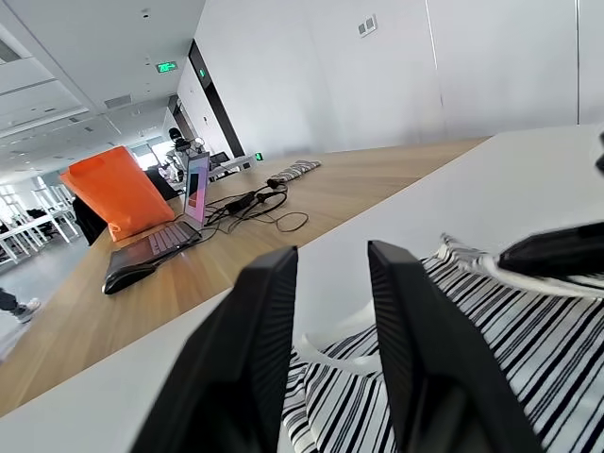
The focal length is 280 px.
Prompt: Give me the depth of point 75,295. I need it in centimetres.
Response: Close to 70.7 centimetres.

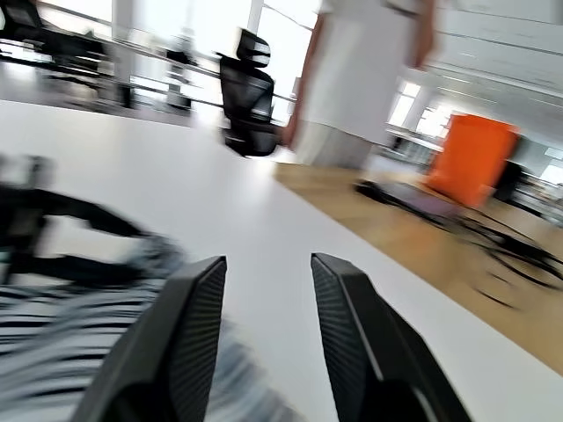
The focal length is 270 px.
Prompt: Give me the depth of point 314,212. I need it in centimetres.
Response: Close to 46.4 centimetres.

